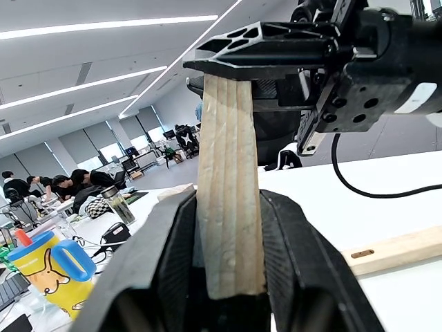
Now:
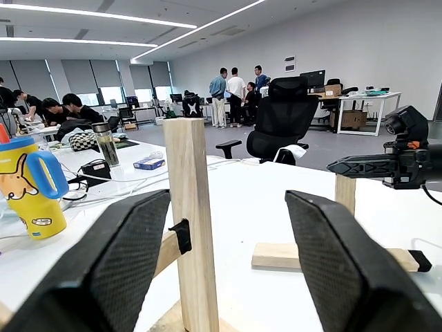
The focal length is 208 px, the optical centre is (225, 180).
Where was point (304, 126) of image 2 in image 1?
[295, 120]
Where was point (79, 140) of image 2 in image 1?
[94, 208]
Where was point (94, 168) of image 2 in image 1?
[114, 233]
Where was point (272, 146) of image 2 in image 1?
[271, 151]
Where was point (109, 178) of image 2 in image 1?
[130, 237]
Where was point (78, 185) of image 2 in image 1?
[104, 253]
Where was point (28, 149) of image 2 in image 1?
[51, 243]
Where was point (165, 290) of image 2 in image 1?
out of view
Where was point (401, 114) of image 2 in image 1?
moved
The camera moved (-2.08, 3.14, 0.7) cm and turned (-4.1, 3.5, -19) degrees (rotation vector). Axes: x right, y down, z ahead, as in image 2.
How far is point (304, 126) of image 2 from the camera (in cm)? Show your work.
Match in image 1: (295, 120)
Lens distortion: small
Without the rotation = (295, 120) rotated by (4.1, -3.5, 19) degrees = (301, 129)
Shift in x = 301 - 304 = -3 px, too small to triangulate
Depth ~ 148.8 cm
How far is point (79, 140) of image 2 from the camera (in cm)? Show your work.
Match in image 1: (94, 208)
Lens distortion: small
Without the rotation = (94, 208) rotated by (4.1, -3.5, 19) degrees = (76, 146)
Shift in y = 146 - 140 = 6 px, too small to triangulate
Depth ~ 127.1 cm
